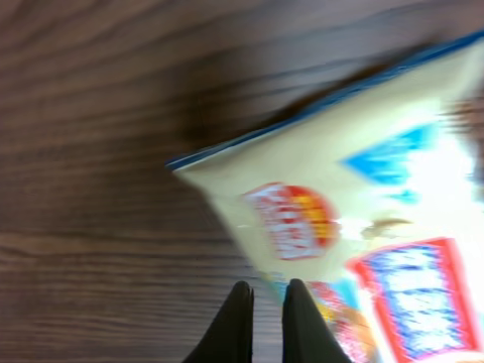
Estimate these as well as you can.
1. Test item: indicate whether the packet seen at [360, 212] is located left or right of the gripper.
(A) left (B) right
B
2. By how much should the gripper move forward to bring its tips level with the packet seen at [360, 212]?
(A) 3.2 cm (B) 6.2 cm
A
